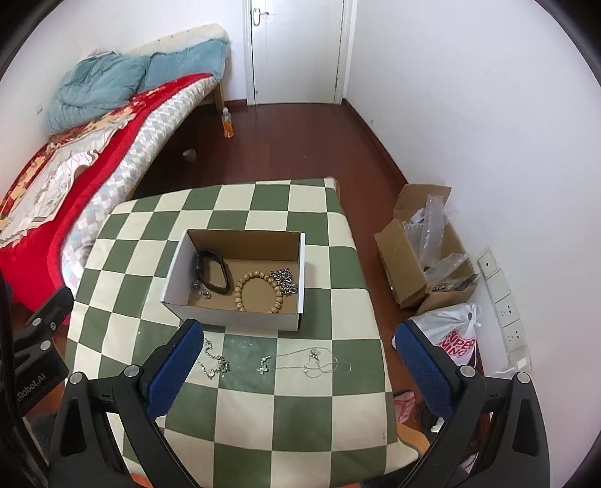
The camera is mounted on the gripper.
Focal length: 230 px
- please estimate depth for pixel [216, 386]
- 254 mm
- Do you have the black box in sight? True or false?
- false
